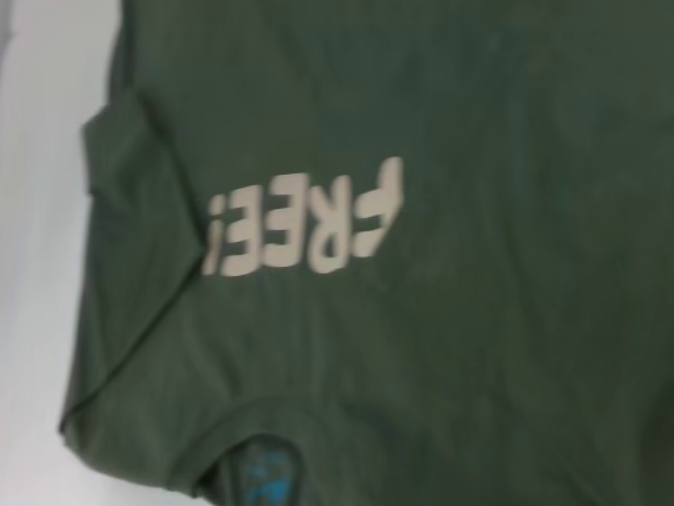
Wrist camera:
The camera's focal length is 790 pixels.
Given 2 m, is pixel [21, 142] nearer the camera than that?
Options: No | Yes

Yes

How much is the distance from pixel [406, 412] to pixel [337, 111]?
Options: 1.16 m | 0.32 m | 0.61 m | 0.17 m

0.17 m

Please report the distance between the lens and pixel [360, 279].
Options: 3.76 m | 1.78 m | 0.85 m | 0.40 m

0.40 m

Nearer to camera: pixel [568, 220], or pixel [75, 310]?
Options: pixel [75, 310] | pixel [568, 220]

pixel [568, 220]

